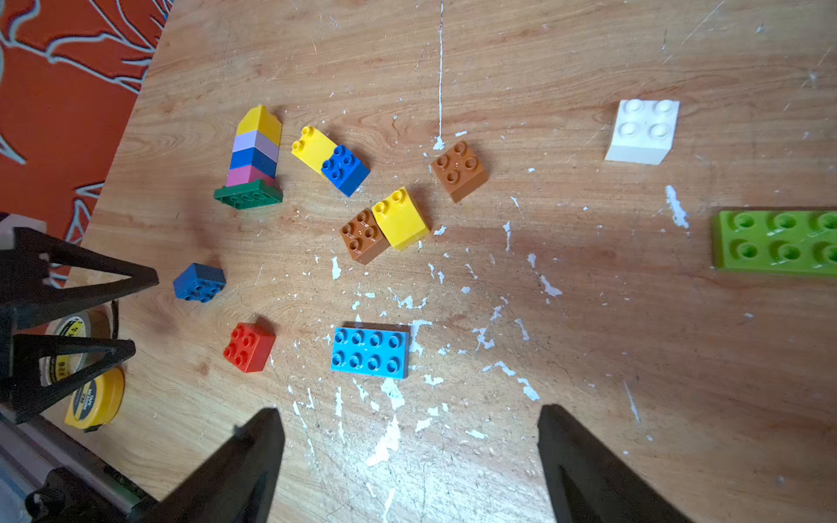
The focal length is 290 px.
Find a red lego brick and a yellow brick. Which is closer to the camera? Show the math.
Red lego brick: pixel (251, 342), depth ≈ 25.7 cm
Yellow brick: pixel (399, 220), depth ≈ 23.2 cm
Comparison: 23.2 < 25.7
Answer: yellow brick
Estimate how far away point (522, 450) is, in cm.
18.5
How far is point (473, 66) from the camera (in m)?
0.27
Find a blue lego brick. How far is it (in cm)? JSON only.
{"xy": [370, 351], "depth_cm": 22.9}
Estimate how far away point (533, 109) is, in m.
0.24
